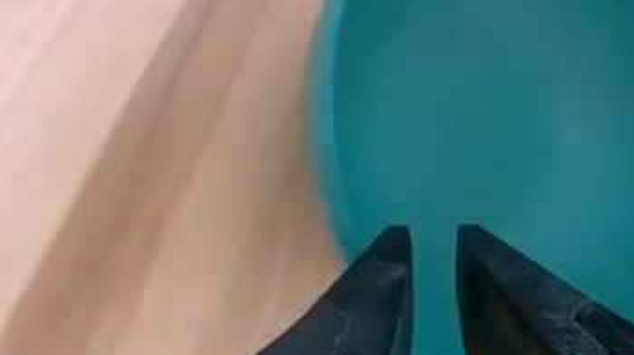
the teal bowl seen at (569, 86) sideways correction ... right by 49 mm
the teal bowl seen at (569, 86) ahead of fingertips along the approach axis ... 87 mm
